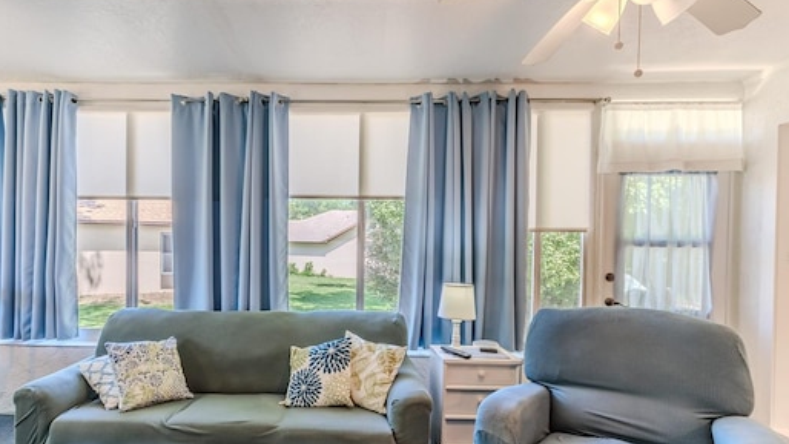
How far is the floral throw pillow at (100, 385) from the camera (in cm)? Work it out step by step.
Endpoints: (94, 357), (107, 410)
Actual span ≈ 30.0 cm
Span in the image = √((107 − 94)² + (410 − 357)²) = 55 px
Focal length ≈ 450 px
Distance from the camera = focal length × actual span ÷ span in the image = 450 × 30.0 ÷ 55 = 245.5 cm
